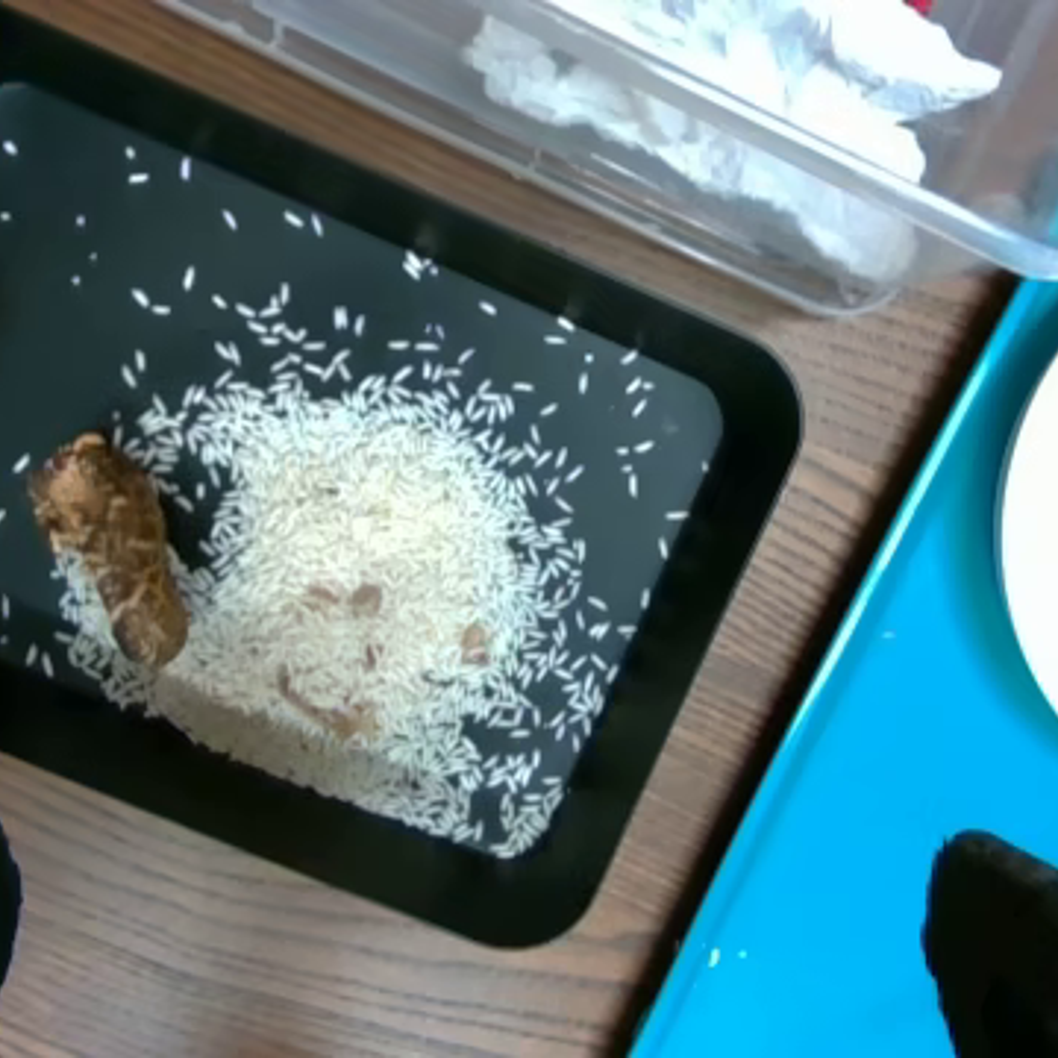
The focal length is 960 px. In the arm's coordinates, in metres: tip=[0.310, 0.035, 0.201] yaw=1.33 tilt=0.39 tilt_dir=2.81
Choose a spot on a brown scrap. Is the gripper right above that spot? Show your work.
Brown scrap: pixel (92, 489)
Going straight down, the gripper lands at: (446, 595)
Offset right in the picture ≈ -0.101 m
Offset up in the picture ≈ 0.033 m
Picture right, in the arm's axes = (cos(yaw), sin(yaw)) = (cos(1.33), sin(1.33)) = (0.238, 0.971)
Picture up, in the arm's axes = (-sin(yaw), cos(yaw)) = (-0.971, 0.238)
Move = offset right × picture right + offset up × picture up = -0.101 × (0.238, 0.971) + 0.033 × (-0.971, 0.238) = (-0.056, -0.090) m
Target = tip + move = (0.310, 0.035) + (-0.056, -0.090) = (0.254, -0.055) m
Length of the move = √((-0.056)² + (-0.090)²) = 0.106 m
Lined up (within 0.02 m)? 0.106 ≥ 0.02, so no
